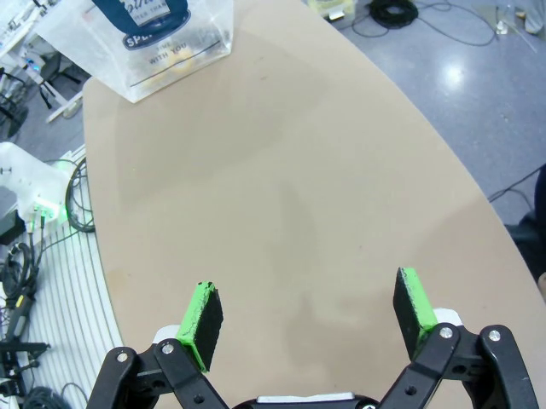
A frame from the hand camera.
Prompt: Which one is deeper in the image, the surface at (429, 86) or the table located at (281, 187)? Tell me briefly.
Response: The surface at (429, 86) is the more distant one.

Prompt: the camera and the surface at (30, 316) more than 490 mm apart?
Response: yes

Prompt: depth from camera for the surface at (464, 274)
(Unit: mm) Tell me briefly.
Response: Maybe 351 mm.

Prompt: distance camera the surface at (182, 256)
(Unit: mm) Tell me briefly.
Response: Estimated at 481 mm.

